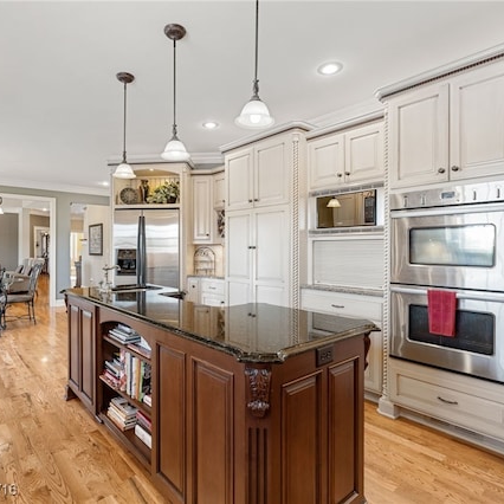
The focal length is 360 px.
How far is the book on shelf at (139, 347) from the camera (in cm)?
212.1
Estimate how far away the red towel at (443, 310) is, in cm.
234.4
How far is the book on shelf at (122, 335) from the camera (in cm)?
231.8
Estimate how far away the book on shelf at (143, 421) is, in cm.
216.5
